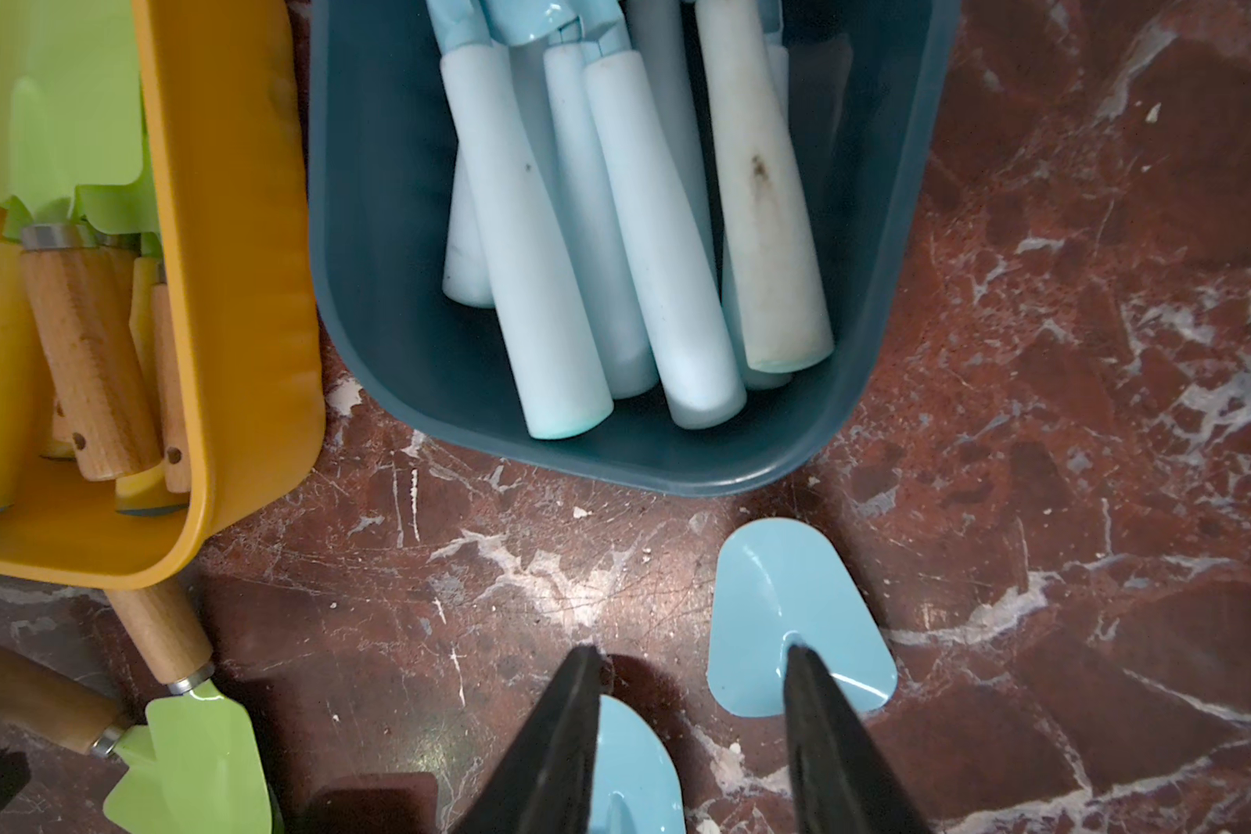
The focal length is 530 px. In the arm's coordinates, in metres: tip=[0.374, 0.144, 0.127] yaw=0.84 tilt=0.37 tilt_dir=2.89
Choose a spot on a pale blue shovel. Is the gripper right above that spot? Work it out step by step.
Pale blue shovel: at (785, 591)
Where the gripper would land: (746, 460)
Error right in the picture: about 0.017 m
Error up in the picture: about -0.045 m
Picture right, in the arm's axes = (cos(yaw), sin(yaw)) = (cos(0.84), sin(0.84)) = (0.667, 0.745)
Picture up, in the arm's axes = (-sin(yaw), cos(yaw)) = (-0.745, 0.667)
Move = error right * picture right + error up * picture up = 0.017 * (0.667, 0.745) + (-0.045) * (-0.745, 0.667) = (0.045, -0.017) m
New position = tip + move = (0.374, 0.144) + (0.045, -0.017) = (0.419, 0.127) m
Length of the move = sqrt(0.045^2 + (-0.017)^2) = 0.048 m
Lined up (within 0.02 m)? 0.048 >= 0.02, so no
